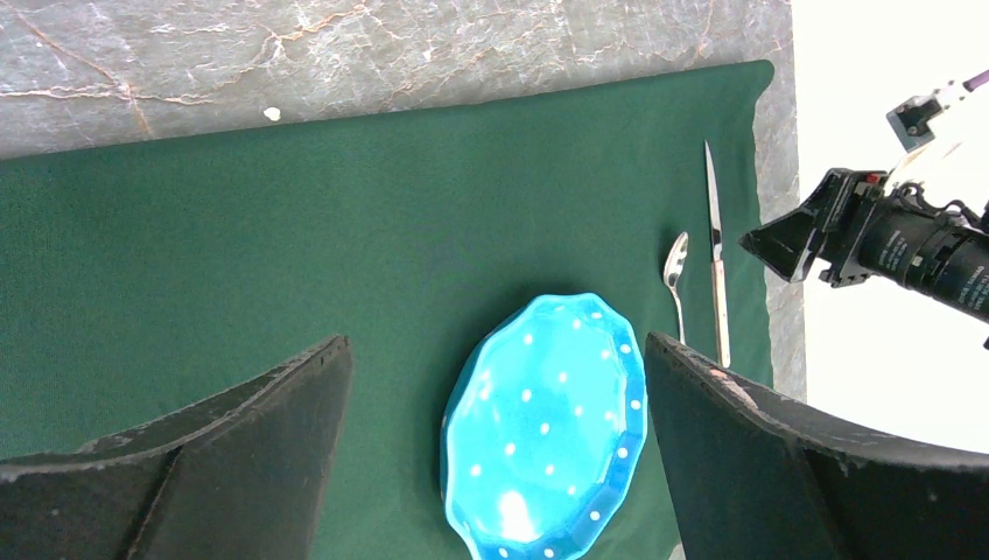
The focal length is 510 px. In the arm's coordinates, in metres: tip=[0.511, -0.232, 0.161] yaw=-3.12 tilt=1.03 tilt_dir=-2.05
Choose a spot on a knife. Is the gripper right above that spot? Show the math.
Knife: at (712, 181)
Where the gripper would land: (326, 313)
Error right in the image ≈ 0.386 m
Error up in the image ≈ 0.108 m
Image right, in the arm's axes = (cos(yaw), sin(yaw)) = (cos(-3.12), sin(-3.12)) = (-1.000, -0.022)
Image up, in the arm's axes = (-sin(yaw), cos(yaw)) = (0.022, -1.000)
Move = error right × image right + error up × image up = 0.386 × (-1.000, -0.022) + 0.108 × (0.022, -1.000) = (-0.384, -0.116) m
Goal = tip + move = (0.511, -0.232) + (-0.384, -0.116) = (0.127, -0.348) m
Distance to move = √((-0.384)² + (-0.116)²) = 0.401 m
Lined up (within 0.02 m)? 0.401 ≥ 0.02, so no
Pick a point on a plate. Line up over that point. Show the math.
Plate: at (544, 420)
Where the gripper would land: (326, 313)
Error right in the image ≈ 0.153 m
Error up in the image ≈ -0.085 m
Image right, in the arm's axes = (cos(yaw), sin(yaw)) = (cos(-3.12), sin(-3.12)) = (-1.000, -0.022)
Image up, in the arm's axes = (-sin(yaw), cos(yaw)) = (0.022, -1.000)
Move = error right × image right + error up × image up = 0.153 × (-1.000, -0.022) + (-0.085) × (0.022, -1.000) = (-0.155, 0.082) m
Goal = tip + move = (0.511, -0.232) + (-0.155, 0.082) = (0.356, -0.150) m
Distance to move = √((-0.155)² + 0.082²) = 0.175 m
Already lined up (within 0.02 m)? 0.175 ≥ 0.02, so no
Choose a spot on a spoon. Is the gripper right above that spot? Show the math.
Spoon: at (678, 251)
Where the gripper would land: (326, 313)
Error right in the image ≈ 0.311 m
Error up in the image ≈ 0.036 m
Image right, in the arm's axes = (cos(yaw), sin(yaw)) = (cos(-3.12), sin(-3.12)) = (-1.000, -0.022)
Image up, in the arm's axes = (-sin(yaw), cos(yaw)) = (0.022, -1.000)
Move = error right × image right + error up × image up = 0.311 × (-1.000, -0.022) + 0.036 × (0.022, -1.000) = (-0.310, -0.043) m
Goal = tip + move = (0.511, -0.232) + (-0.310, -0.043) = (0.201, -0.275) m
Distance to move = √((-0.310)² + (-0.043)²) = 0.313 m
Lined up (within 0.02 m)? 0.313 ≥ 0.02, so no
